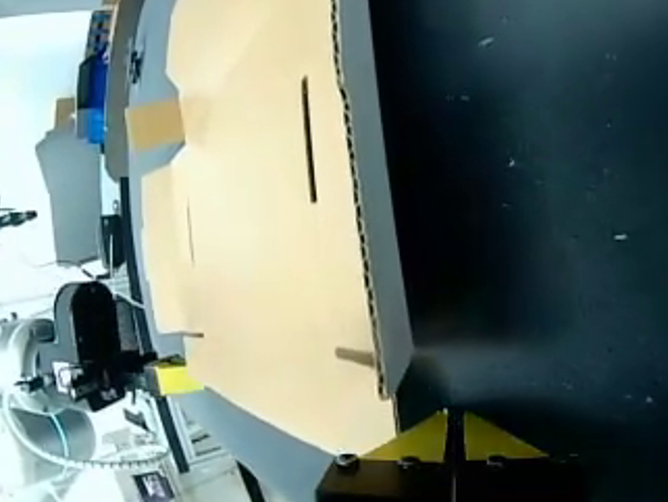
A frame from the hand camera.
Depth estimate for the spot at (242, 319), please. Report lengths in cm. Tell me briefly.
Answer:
The spot at (242, 319) has a depth from the camera of 21.7 cm.
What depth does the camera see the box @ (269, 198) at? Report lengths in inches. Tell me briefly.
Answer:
The box @ (269, 198) is at a depth of 6.8 in.
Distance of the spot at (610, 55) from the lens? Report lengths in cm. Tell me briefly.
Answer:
The depth of the spot at (610, 55) is 5.6 cm.
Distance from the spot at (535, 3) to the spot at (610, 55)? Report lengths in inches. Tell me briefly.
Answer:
The straight-line distance between the spot at (610, 55) and the spot at (535, 3) is 0.8 in.
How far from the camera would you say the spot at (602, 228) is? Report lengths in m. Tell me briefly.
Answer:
In camera coordinates, the spot at (602, 228) has a depth of 0.062 m.
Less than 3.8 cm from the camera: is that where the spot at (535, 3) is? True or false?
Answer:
False.
